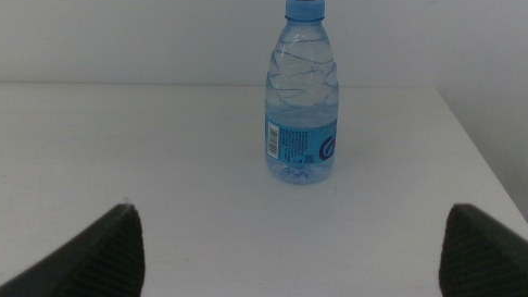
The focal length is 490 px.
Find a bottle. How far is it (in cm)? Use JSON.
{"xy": [302, 87], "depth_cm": 40.7}
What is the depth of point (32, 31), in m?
0.623
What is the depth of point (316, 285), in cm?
34.3
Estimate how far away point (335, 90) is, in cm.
42.4
